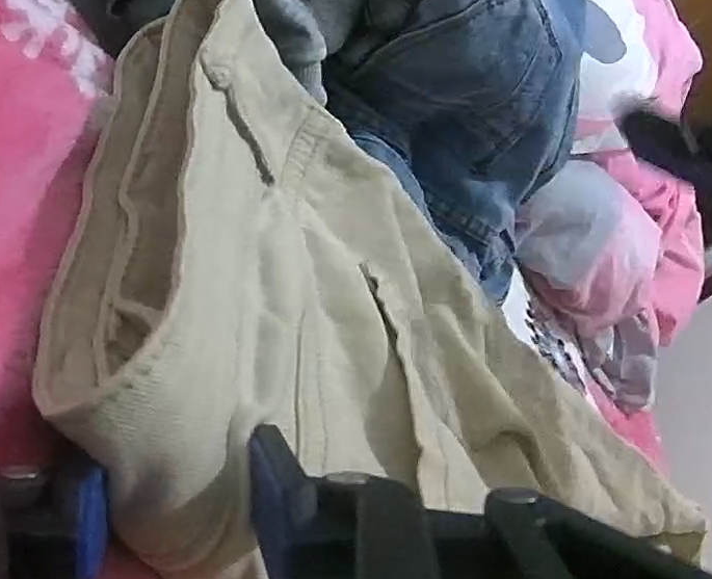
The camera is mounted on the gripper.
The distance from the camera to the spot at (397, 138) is 0.46m.
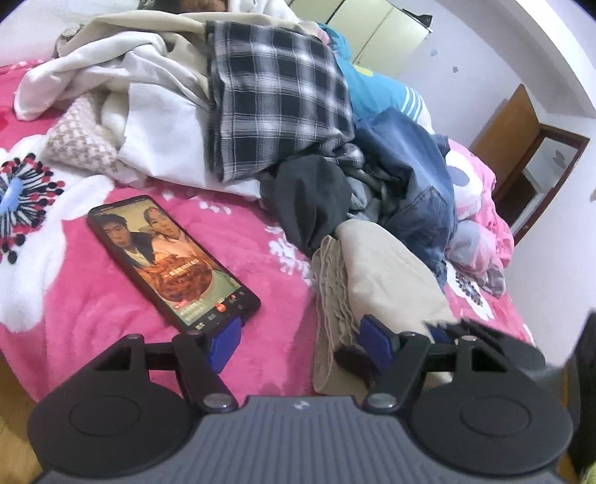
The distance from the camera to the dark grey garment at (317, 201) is 0.34m.
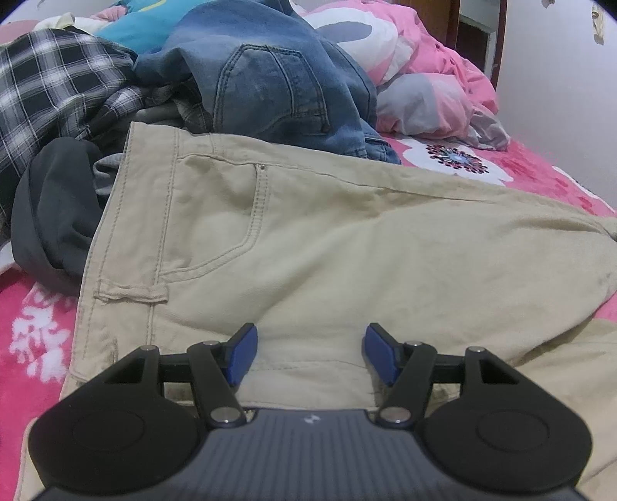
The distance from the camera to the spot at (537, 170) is 0.54m.
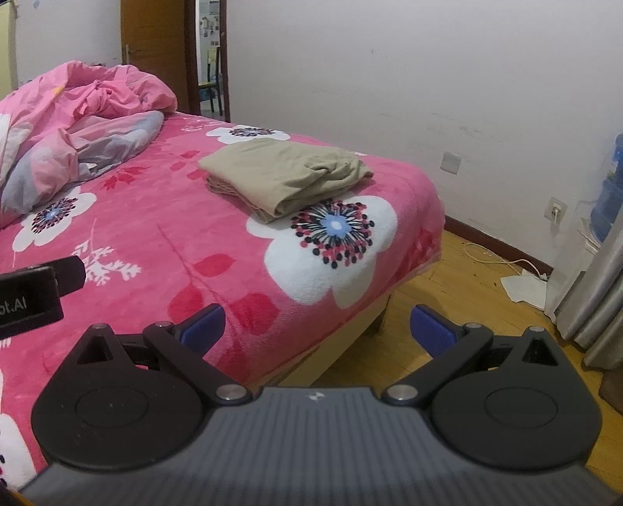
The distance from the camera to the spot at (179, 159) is 0.65m.
